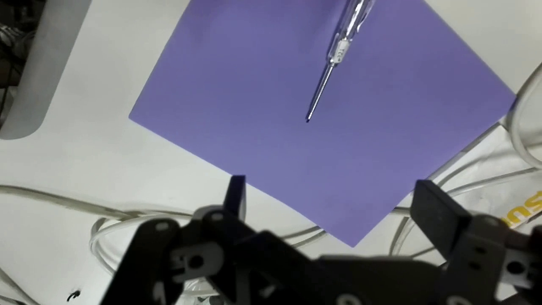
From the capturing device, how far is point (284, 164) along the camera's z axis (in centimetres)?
36.7

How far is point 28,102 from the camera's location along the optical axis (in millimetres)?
321

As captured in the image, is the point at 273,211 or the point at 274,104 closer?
the point at 274,104

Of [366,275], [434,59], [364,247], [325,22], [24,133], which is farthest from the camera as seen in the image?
[364,247]

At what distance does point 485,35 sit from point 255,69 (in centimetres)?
21.9

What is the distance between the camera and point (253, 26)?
0.283 meters

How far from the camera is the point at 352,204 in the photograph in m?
0.402

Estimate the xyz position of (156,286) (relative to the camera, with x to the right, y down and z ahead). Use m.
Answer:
(-0.031, 0.035, 0.082)

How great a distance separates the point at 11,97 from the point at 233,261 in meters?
0.351

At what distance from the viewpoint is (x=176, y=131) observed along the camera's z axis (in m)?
0.339

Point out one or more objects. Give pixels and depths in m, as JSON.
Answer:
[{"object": "white packet", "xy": [499, 199], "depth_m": 0.395}]

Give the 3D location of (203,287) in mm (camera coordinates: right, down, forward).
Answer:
(-106, 203, 474)

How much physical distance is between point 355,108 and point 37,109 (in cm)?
33.3

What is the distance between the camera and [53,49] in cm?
29.2

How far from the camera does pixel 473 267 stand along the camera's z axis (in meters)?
0.085

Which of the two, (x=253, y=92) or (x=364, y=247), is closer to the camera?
(x=253, y=92)

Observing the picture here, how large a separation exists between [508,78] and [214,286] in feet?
1.164

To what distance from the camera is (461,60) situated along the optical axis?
306 mm
